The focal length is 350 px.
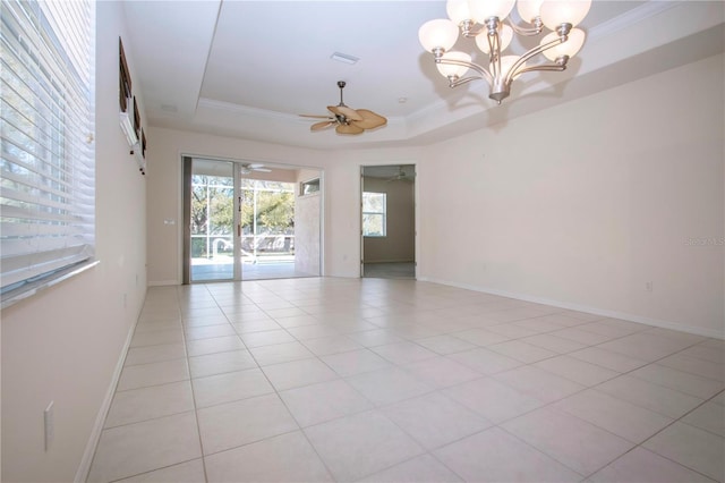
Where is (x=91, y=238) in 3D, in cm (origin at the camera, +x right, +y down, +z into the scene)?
(-133, -1, 173)

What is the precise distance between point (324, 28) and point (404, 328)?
10.4 feet

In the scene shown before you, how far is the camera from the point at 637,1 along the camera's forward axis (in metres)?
3.16

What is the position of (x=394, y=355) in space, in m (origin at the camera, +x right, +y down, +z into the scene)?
(0.25, 0.90, 2.77)

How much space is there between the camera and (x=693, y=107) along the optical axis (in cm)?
346

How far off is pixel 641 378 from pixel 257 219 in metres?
8.55

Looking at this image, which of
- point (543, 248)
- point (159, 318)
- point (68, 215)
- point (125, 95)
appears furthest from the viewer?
point (543, 248)

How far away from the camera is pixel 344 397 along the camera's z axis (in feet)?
6.82

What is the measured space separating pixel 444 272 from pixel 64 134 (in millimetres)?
6030

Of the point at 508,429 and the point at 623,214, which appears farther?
the point at 623,214

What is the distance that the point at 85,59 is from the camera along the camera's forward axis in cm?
168

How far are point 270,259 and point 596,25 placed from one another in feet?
27.9

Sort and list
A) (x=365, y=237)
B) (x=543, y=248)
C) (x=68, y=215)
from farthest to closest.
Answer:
(x=365, y=237), (x=543, y=248), (x=68, y=215)

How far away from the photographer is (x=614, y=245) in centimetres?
408

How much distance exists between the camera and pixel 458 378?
7.73ft

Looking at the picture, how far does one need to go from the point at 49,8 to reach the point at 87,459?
1.73 m

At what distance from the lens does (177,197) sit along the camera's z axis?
6.16 meters

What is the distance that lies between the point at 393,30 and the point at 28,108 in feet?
11.1

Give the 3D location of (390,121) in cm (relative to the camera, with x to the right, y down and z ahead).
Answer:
(52, -223, 657)

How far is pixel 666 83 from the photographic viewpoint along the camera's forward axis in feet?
12.0

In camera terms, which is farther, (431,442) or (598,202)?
(598,202)

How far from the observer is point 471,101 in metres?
5.13

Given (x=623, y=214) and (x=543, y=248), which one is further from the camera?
(x=543, y=248)
